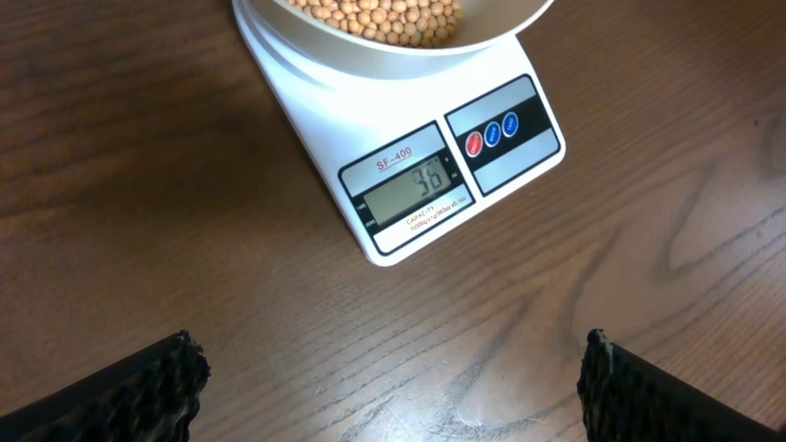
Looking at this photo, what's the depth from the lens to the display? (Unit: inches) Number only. 9.1
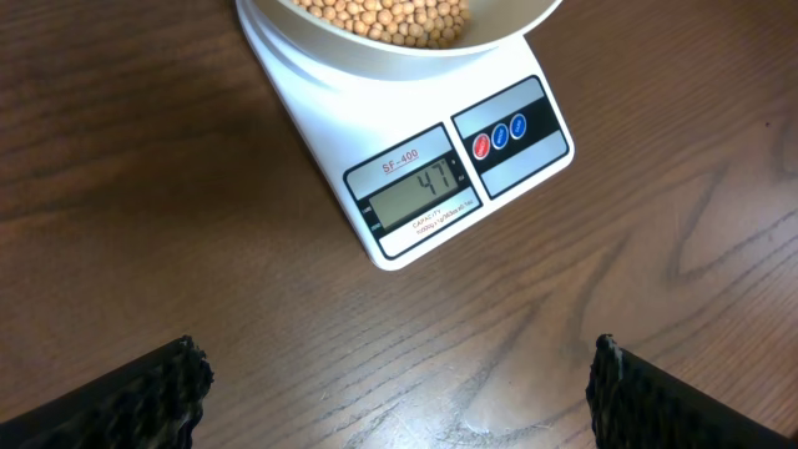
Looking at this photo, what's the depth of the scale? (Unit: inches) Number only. 9.1
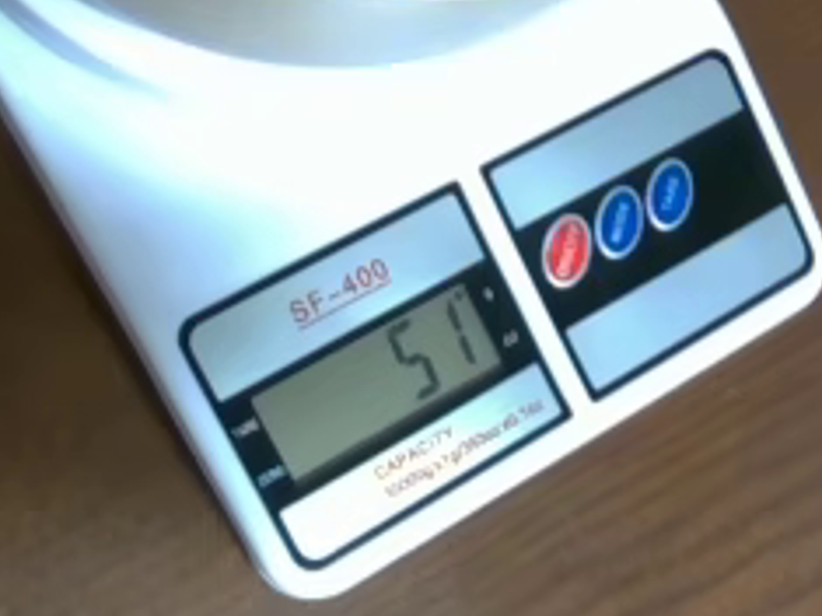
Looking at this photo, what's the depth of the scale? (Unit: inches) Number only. 9.1
